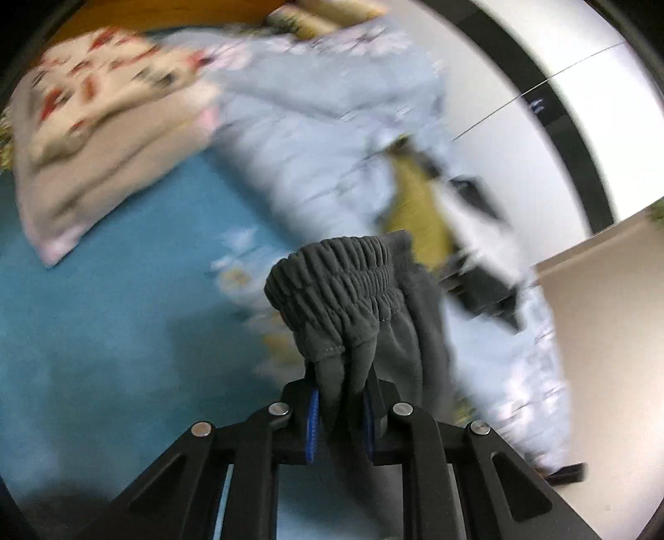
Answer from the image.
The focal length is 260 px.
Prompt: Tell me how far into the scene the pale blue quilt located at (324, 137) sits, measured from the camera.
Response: 358 millimetres

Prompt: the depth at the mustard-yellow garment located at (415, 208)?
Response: 338 millimetres

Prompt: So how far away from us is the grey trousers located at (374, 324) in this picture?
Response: 94 millimetres

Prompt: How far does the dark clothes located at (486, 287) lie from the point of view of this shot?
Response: 369 millimetres

